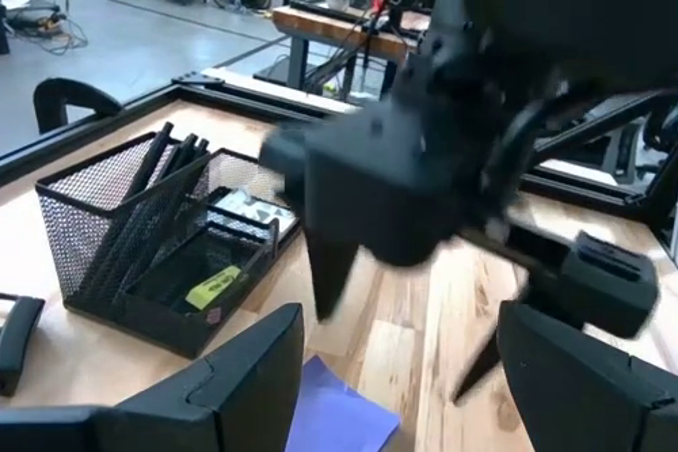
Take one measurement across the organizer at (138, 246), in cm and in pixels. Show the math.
Actual span: about 16.8 cm
Edge pixels: (37, 183), (263, 275)
Span in pixels = sqrt((263 - 37)^2 + (275 - 183)^2) = 244 px
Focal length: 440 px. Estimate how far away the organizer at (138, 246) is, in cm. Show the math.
Depth = focal length * actual span / span in pixels = 440 * 16.8 / 244 = 30.3 cm
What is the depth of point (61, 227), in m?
0.266
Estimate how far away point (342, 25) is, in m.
1.560
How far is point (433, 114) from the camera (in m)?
0.156
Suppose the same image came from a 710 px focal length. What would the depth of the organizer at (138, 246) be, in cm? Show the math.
Depth = focal length * actual span / span in pixels = 710 * 16.8 / 244 = 48.9 cm
